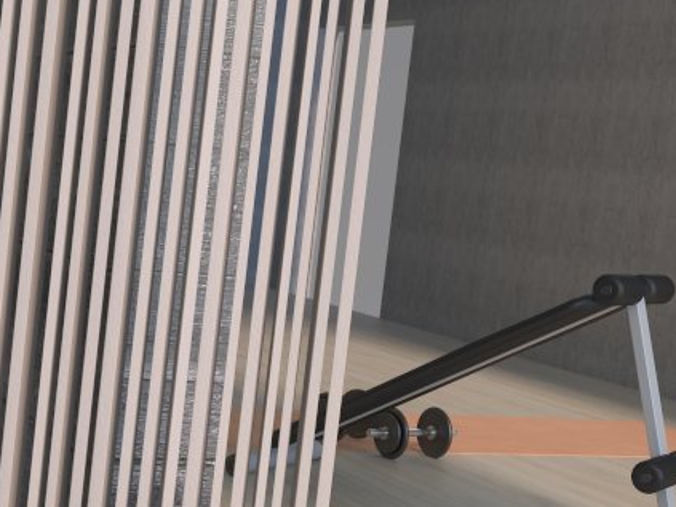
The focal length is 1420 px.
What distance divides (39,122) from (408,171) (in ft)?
26.8

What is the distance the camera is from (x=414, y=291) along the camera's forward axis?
9444 mm

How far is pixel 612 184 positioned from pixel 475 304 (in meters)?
1.40

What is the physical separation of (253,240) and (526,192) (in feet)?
11.3

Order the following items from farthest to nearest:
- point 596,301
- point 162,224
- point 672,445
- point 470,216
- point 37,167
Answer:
point 470,216 > point 672,445 > point 596,301 > point 162,224 > point 37,167

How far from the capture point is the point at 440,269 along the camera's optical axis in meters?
9.20

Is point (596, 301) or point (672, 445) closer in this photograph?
point (596, 301)

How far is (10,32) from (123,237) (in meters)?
0.26

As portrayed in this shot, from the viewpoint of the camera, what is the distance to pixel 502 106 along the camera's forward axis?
8.73 meters

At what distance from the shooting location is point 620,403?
6871 mm

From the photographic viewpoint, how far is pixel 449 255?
911cm

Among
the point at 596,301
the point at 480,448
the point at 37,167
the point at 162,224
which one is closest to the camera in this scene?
the point at 37,167

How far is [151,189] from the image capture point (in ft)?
5.22

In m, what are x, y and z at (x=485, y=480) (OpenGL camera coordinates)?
(0.47, -0.73, -4.61)

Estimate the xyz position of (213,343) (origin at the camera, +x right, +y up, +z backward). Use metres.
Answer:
(-0.15, -0.10, -1.64)

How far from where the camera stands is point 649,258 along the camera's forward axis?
748 cm

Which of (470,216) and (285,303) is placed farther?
(470,216)

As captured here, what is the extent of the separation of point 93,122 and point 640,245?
6.28 m

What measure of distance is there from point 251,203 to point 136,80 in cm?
20

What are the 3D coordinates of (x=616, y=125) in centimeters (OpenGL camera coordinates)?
(150, 69, -780)

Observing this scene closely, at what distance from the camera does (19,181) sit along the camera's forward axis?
1.55 meters

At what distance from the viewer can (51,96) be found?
153cm
